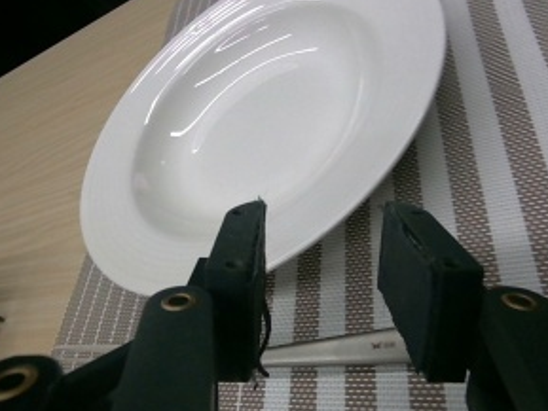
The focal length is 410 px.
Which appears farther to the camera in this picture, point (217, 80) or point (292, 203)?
point (217, 80)

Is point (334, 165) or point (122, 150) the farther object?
point (122, 150)

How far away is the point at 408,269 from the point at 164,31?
0.398 m

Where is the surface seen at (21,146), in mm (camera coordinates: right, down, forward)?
(-273, -64, 453)

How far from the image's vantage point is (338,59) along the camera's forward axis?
0.741 feet

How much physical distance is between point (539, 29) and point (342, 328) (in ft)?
0.519

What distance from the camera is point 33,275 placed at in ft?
0.995

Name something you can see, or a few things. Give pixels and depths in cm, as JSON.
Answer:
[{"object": "fork", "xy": [332, 349], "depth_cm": 15.1}, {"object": "plate", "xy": [266, 112], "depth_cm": 24.4}]

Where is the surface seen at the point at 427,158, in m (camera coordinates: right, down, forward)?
(0.067, -0.021, 0.178)

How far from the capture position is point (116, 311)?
0.234m

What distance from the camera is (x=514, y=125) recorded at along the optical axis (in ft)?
0.535

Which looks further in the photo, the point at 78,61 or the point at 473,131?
the point at 78,61

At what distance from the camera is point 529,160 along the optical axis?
0.153 metres

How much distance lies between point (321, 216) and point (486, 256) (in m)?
0.060

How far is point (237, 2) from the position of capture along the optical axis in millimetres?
272

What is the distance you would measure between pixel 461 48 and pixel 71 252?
275mm

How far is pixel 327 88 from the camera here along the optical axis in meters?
0.225

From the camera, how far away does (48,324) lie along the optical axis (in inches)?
10.34
